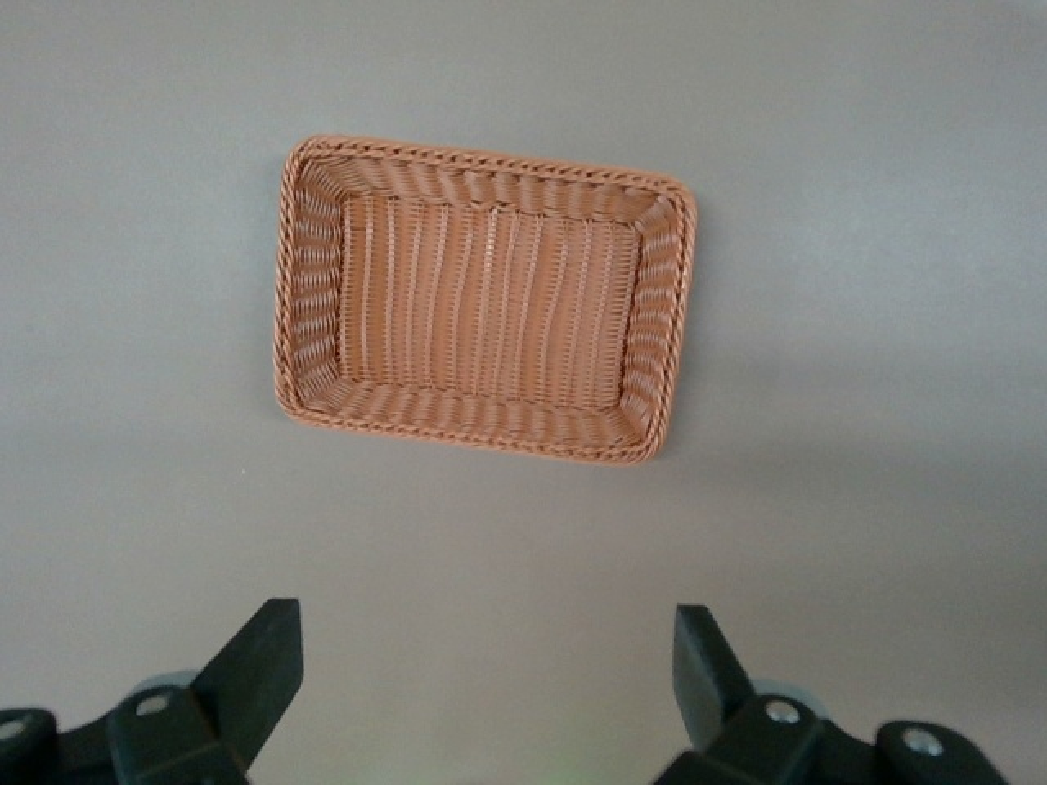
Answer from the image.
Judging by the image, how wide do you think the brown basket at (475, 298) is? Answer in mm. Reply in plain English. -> The width across the brown basket at (475, 298) works out to 243 mm.
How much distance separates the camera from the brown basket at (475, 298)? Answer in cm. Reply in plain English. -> From the viewpoint of this photo, the brown basket at (475, 298) is 58.9 cm away.
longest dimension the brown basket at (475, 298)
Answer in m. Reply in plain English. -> The estimated length of the brown basket at (475, 298) is 0.342 m.
